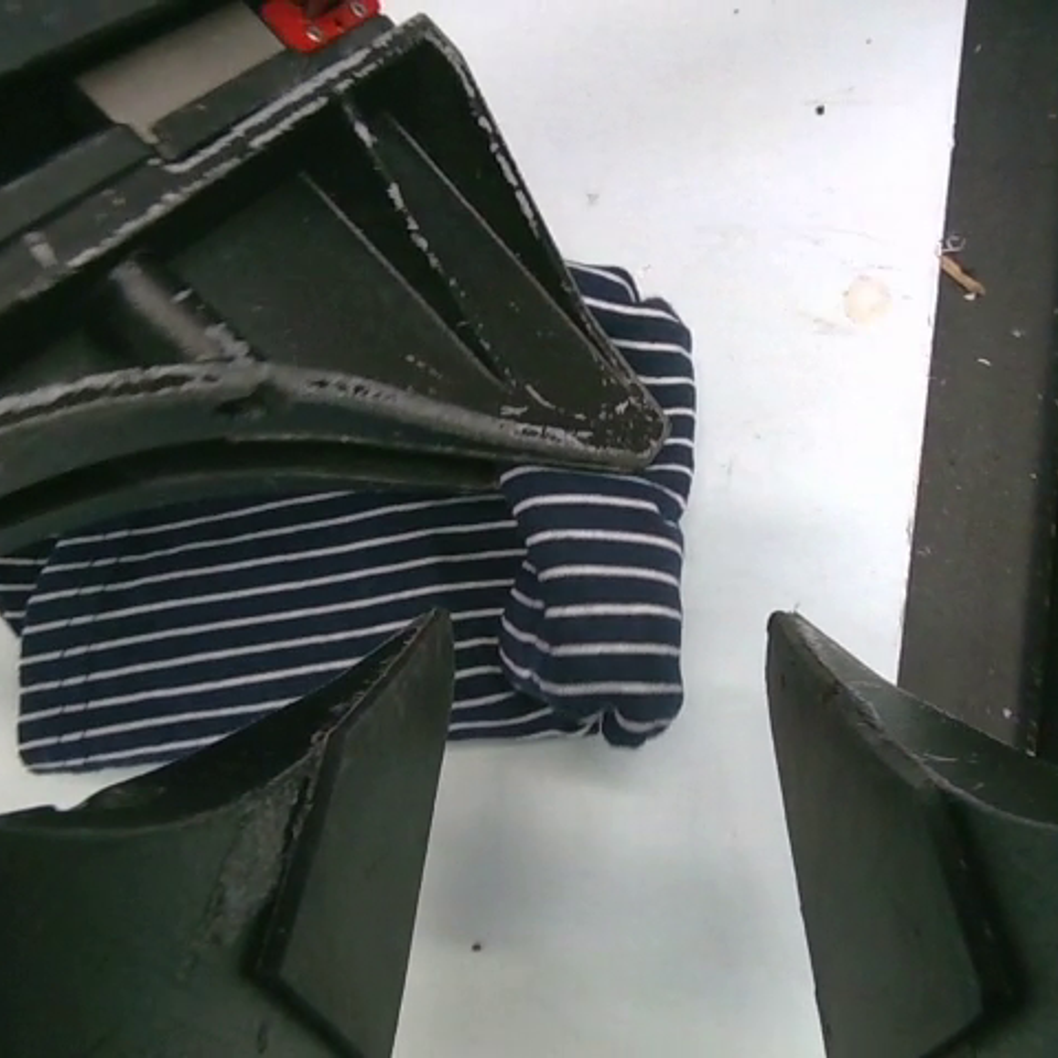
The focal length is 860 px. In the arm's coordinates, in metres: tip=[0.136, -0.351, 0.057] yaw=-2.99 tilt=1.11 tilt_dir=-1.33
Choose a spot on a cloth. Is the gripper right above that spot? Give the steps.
Cloth: at (173, 627)
Spot straight below the gripper: (607, 638)
Gap right in the picture ~ -0.109 m
Gap up in the picture ~ 0.008 m
Picture right, in the arm's axes = (cos(yaw), sin(yaw)) = (cos(-2.99), sin(-2.99)) = (-0.989, -0.151)
Picture up, in the arm's axes = (-sin(yaw), cos(yaw)) = (0.151, -0.989)
Move = gap right * picture right + gap up * picture up = -0.109 * (-0.989, -0.151) + 0.008 * (0.151, -0.989) = (0.109, 0.009) m
Target = tip + move = (0.136, -0.351) + (0.109, 0.009) = (0.245, -0.342) m
Length of the move = sqrt(0.109**2 + 0.009**2) = 0.109 m
Lined up (within 0.02 m)? 0.109 >= 0.02, so no
